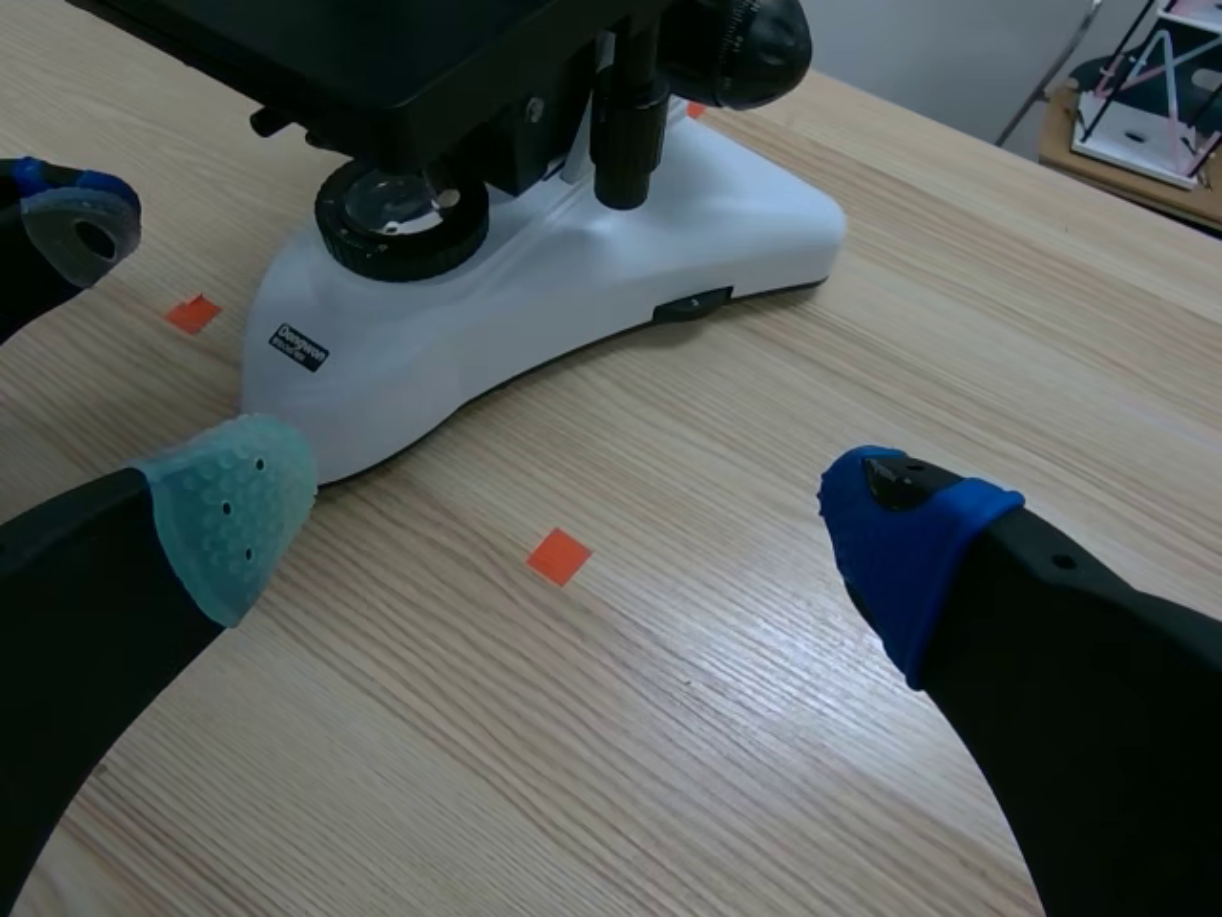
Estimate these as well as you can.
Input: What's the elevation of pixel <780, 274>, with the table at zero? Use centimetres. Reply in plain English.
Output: Its height is 2.0 cm.
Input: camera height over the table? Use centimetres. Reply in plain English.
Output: The camera is at 28.4 cm.
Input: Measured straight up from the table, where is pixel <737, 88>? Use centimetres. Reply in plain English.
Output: Its height is 13.1 cm.
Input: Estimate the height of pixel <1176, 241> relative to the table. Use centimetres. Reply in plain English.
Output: Its height is 0.0 cm.
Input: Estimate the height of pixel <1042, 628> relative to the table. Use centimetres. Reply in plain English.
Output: Its height is 21.2 cm.
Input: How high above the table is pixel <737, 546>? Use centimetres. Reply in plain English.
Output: It's 0.0 cm up.
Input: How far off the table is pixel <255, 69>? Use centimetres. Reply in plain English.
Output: Its height is 18.4 cm.
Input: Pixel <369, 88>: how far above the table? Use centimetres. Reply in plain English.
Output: It's 18.7 cm up.
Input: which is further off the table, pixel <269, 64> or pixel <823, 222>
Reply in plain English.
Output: Pixel <269, 64> is higher.
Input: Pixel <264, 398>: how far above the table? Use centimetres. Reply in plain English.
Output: It's 4.5 cm up.
